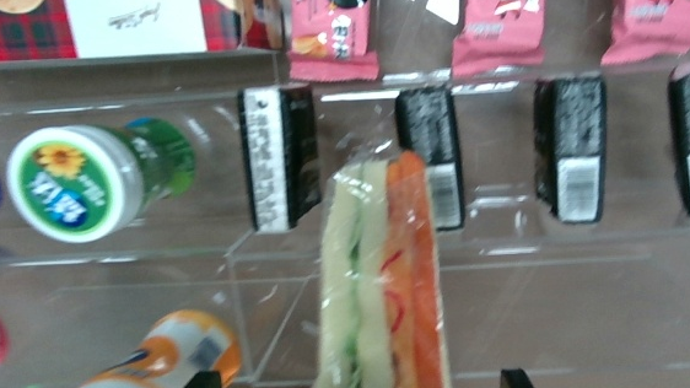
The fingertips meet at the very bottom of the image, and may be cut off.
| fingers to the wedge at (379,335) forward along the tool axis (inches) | 1.1 |
